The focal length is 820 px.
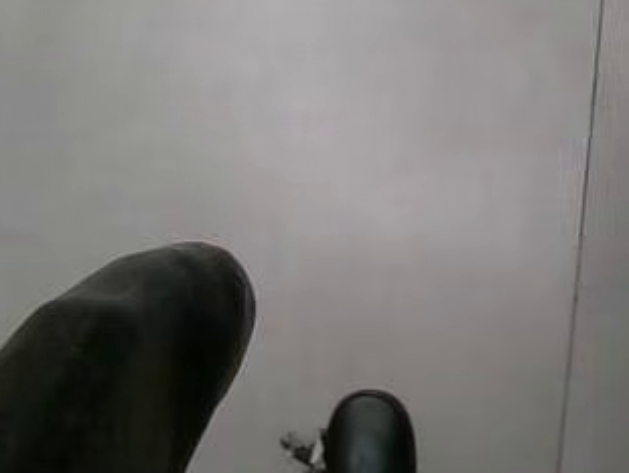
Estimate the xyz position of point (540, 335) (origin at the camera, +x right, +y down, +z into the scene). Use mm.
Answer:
(179, 79, 635)

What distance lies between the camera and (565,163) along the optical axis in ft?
2.087

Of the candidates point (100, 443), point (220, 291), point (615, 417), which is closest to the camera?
point (100, 443)

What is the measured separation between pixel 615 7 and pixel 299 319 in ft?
1.175

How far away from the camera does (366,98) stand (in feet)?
2.159

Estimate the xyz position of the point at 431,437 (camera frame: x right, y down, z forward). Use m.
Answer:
(0.092, 0.157, 0.644)

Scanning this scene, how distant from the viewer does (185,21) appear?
680 mm

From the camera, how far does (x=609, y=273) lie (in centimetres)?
63.0

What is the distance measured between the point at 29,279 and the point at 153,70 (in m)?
0.196

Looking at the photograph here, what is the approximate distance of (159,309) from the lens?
0.083 metres

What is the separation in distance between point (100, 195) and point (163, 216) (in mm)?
55

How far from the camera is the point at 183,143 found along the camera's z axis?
0.681 metres

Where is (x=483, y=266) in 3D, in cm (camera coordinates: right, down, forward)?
(13.5, 2.4, 64.2)

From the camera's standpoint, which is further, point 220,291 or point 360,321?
point 360,321

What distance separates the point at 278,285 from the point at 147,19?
24.3cm

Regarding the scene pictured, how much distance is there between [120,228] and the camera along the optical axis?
2.258 ft

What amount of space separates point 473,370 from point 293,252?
171 mm

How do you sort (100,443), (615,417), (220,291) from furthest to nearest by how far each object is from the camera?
1. (615,417)
2. (220,291)
3. (100,443)

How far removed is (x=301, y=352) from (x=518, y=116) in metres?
0.255

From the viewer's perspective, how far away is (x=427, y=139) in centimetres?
65.1

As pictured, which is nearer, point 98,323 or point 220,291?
point 98,323

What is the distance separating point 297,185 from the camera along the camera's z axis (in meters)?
0.666

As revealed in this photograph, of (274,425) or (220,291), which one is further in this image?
(274,425)
